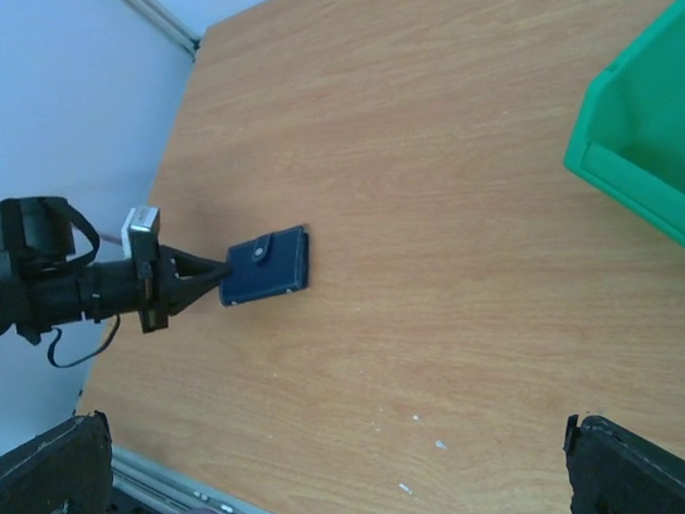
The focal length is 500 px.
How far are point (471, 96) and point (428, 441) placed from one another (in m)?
0.324

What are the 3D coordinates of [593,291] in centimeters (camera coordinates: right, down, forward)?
(18.3, 2.5, 36.2)

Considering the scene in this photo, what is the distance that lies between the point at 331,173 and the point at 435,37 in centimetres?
18.6

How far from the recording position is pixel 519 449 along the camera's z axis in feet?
1.156

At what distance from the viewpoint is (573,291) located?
37.0 cm

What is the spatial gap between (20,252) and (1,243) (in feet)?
0.054

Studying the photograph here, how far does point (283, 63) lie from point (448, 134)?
322mm

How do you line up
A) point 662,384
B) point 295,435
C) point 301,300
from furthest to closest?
point 301,300 > point 295,435 > point 662,384

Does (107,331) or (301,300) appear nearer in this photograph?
(301,300)

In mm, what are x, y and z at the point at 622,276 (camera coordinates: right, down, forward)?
(200, 14, 354)

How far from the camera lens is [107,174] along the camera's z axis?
32.01 inches

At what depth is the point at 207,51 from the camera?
2.795ft

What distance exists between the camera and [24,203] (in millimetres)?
460

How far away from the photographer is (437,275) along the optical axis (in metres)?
0.441

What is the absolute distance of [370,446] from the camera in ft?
1.373

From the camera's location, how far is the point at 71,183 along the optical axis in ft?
2.516

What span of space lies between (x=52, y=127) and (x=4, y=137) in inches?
2.79

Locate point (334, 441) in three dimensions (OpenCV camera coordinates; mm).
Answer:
(-7, 166, 441)

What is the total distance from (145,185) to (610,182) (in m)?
0.751

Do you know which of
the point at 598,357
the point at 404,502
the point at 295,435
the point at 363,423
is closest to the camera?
the point at 598,357

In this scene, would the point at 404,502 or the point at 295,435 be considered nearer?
the point at 404,502

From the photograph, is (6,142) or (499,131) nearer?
(499,131)

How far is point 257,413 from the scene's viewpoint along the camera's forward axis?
1.652ft
